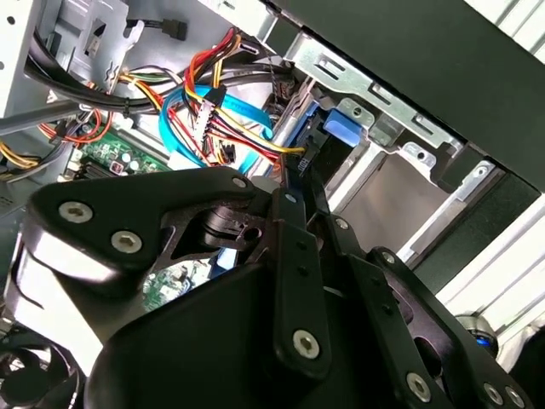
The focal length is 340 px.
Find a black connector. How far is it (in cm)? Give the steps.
Location: (174, 29)
Opposite edges: (162, 25), (187, 32)
Size in pixels = √((187 - 162)² + (32 - 25)²) = 26 px
Actual size ≈ 2.0 cm
Distance from the camera = focal length × actual size / size in pixels = 340 × 2.0 / 26 = 26.2 cm
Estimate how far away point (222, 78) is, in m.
0.23
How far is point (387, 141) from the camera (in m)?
0.15
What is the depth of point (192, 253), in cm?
11.0
